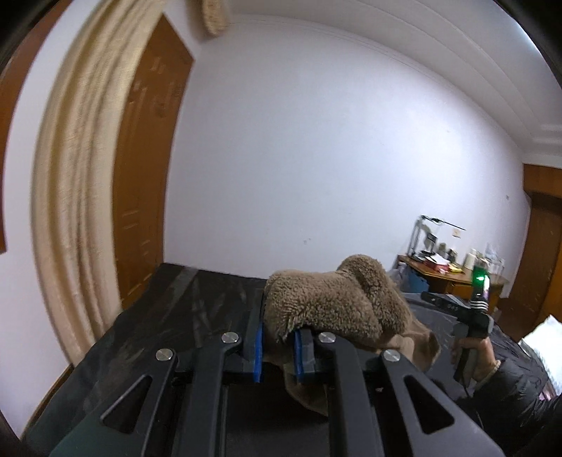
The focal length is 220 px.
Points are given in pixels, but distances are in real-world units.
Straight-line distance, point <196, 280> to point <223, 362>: 22.6 inches.
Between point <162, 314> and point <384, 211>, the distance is 73.9 inches.
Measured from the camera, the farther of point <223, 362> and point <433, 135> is point <433, 135>.
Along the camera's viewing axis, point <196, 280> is 23.6 inches out.
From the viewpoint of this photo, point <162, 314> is 16.4 inches away.
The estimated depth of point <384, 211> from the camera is 69.4 inches.
